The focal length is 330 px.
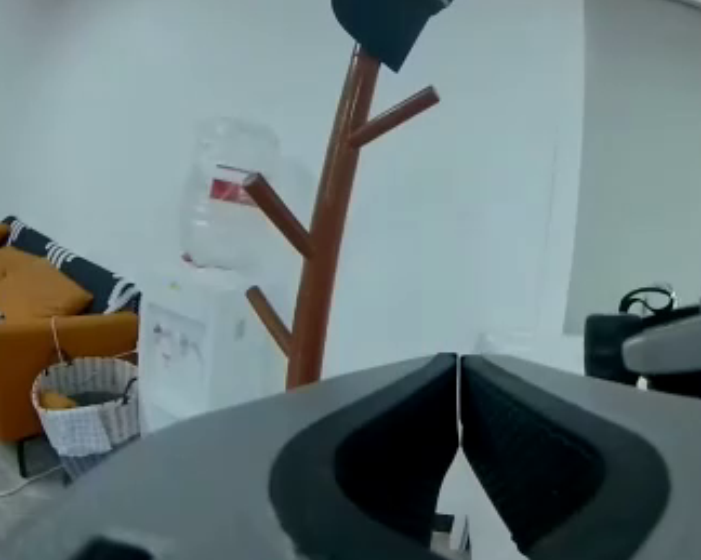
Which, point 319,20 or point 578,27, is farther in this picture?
point 319,20

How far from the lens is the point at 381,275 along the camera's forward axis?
43.60 inches

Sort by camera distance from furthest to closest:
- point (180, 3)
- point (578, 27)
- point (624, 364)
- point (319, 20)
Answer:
point (180, 3), point (319, 20), point (578, 27), point (624, 364)

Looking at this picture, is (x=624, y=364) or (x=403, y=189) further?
(x=403, y=189)

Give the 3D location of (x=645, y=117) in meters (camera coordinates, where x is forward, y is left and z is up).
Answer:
(0.879, -1.220, 0.647)

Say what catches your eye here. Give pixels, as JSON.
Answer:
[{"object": "orange sofa", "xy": [16, 297]}]

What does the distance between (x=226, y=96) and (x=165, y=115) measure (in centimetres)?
35.8

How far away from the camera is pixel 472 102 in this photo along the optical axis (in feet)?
3.202

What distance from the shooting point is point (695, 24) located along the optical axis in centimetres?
68.8

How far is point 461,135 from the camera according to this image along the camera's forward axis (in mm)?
995

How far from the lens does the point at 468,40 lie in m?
0.964

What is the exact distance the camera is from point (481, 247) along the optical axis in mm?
1000

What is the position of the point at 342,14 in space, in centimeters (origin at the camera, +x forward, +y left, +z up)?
(25.7, 2.4, 25.2)

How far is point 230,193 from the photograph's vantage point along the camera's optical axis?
0.968 m

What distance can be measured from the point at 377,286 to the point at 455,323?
28.4 cm

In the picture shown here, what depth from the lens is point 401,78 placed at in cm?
105.3

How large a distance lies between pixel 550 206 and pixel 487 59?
2.022 ft

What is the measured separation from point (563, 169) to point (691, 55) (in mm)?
1109
